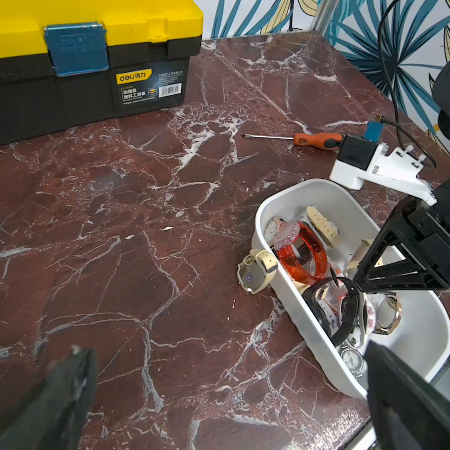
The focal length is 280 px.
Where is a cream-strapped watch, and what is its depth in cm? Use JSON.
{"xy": [256, 268], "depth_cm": 32.1}
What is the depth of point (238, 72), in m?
0.625
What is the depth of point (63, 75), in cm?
35.2
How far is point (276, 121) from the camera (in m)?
0.560
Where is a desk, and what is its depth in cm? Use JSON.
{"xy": [89, 210], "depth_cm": 37.3}
